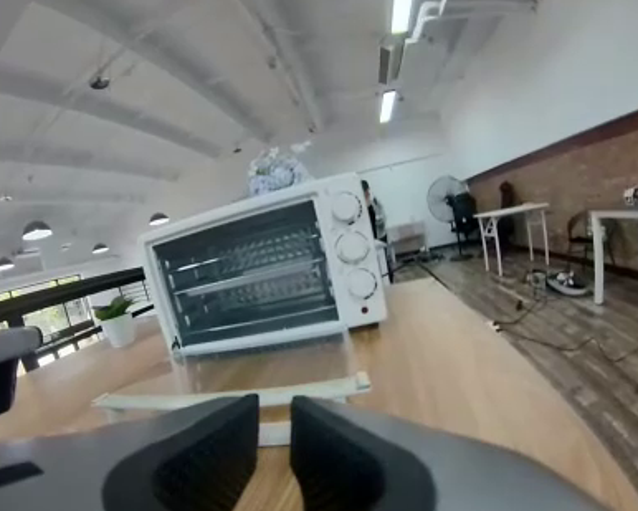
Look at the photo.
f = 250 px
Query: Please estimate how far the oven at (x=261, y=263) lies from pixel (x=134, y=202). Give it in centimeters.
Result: It's about 741.1 cm.
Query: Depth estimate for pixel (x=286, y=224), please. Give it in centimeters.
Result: Looks like 43.1 cm.
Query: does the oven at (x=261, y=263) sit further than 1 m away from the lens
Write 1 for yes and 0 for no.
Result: 0
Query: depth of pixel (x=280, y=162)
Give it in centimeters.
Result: 44.6 cm or so.
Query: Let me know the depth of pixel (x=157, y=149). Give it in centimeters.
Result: Close to 462.8 cm.
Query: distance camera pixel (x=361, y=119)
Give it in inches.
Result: 219.1 in.
